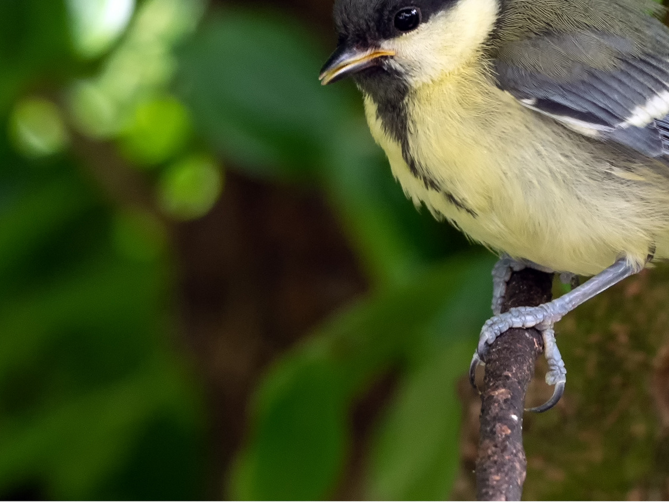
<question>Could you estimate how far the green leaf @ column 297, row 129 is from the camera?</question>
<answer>about 304mm</answer>
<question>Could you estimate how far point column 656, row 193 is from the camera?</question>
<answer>about 241mm</answer>
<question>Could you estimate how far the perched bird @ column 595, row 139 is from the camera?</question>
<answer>about 237mm</answer>
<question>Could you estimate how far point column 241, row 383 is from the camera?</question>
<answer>about 375mm</answer>
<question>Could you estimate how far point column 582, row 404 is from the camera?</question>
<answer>about 256mm</answer>
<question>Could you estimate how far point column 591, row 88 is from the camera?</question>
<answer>about 238mm</answer>
